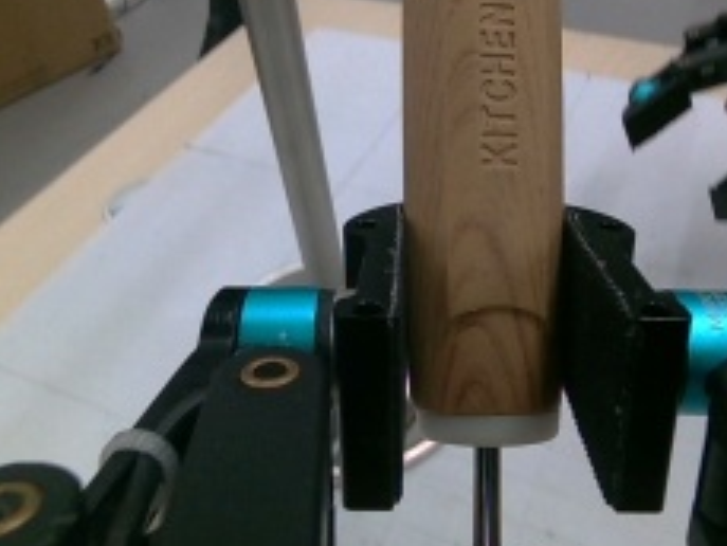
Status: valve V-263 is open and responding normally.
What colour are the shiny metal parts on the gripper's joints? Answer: Bright turquoise blue
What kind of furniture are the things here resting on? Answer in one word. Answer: Table
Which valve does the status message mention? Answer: V-263
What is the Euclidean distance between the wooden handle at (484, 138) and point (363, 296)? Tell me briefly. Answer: Best guess: 1.2 inches.
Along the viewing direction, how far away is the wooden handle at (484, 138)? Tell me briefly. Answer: Roughly 3.7 inches from the viewpoint.
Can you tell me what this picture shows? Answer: A black robotic gripper with blue metal parts holds a wood-look utensil handle marked "KITCHEN" above a white-topped table.
